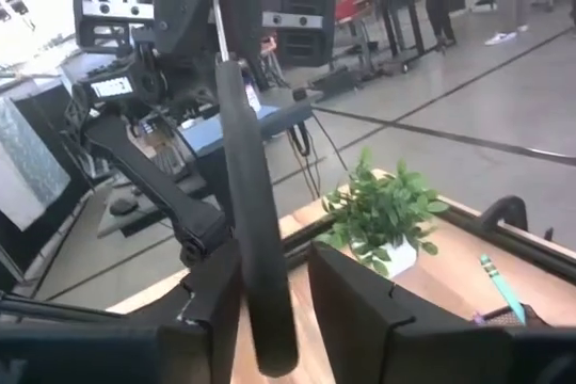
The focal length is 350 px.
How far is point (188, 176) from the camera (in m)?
1.089
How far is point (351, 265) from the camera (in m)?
0.086
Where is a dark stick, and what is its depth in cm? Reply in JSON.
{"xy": [254, 213], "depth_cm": 8.6}
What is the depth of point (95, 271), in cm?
303.2
